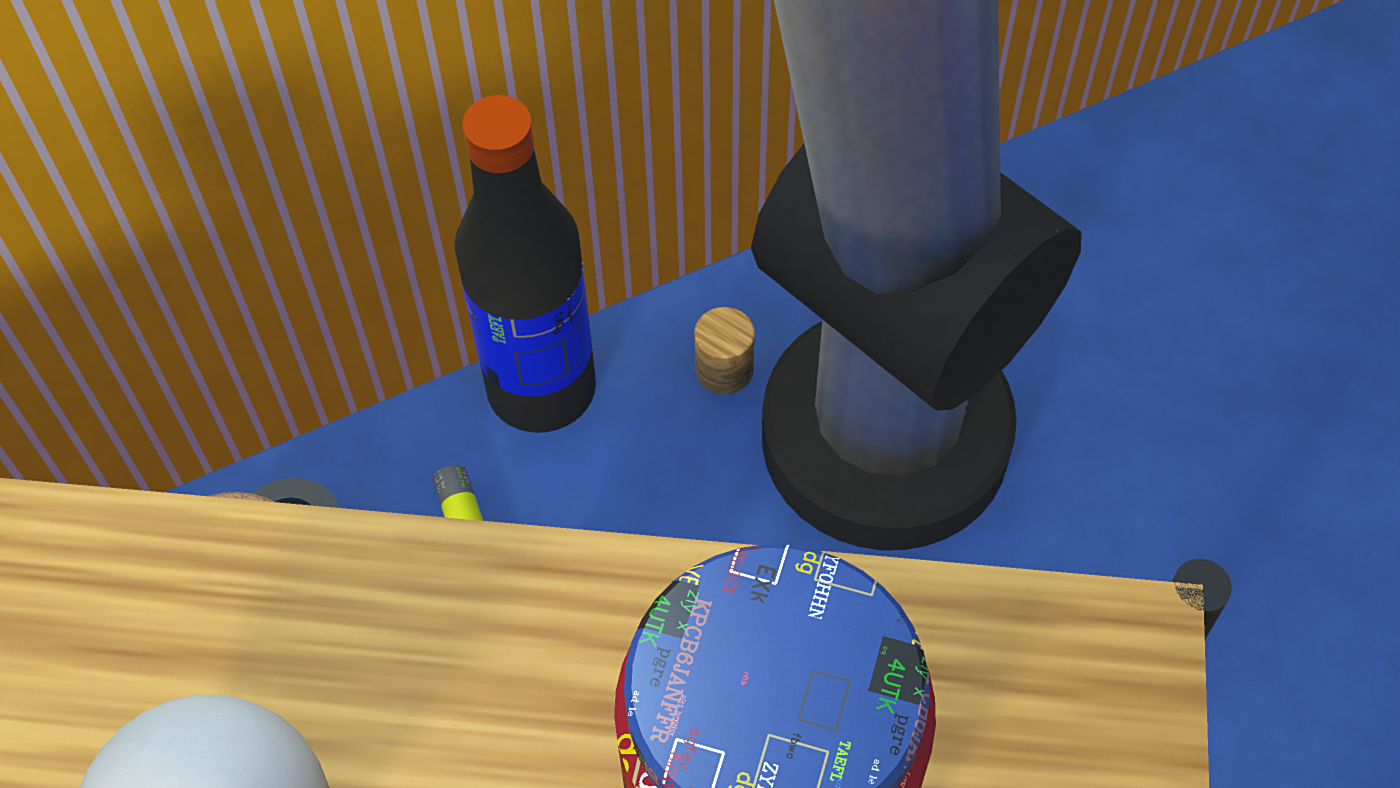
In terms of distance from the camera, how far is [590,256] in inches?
65.51

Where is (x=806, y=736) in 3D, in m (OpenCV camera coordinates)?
(0.027, 0.086, 0.473)

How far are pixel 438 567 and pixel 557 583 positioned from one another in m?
0.040

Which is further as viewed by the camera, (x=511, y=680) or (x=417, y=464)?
(x=417, y=464)

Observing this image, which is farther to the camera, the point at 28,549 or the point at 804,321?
the point at 804,321

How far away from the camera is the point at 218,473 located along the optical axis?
1002 millimetres

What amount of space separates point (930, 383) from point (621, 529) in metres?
0.235

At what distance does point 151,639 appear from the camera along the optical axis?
2.018 ft

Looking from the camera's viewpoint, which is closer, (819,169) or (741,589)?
(741,589)

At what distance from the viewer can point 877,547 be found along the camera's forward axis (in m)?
0.969

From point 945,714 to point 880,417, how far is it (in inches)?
12.64

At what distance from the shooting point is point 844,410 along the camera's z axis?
921 millimetres

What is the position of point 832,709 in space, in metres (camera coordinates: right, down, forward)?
(0.033, 0.080, 0.476)

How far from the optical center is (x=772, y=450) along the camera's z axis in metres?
0.969

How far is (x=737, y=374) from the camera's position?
3.300ft

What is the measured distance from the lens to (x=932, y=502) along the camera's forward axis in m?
0.950

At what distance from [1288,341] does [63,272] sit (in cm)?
85.1

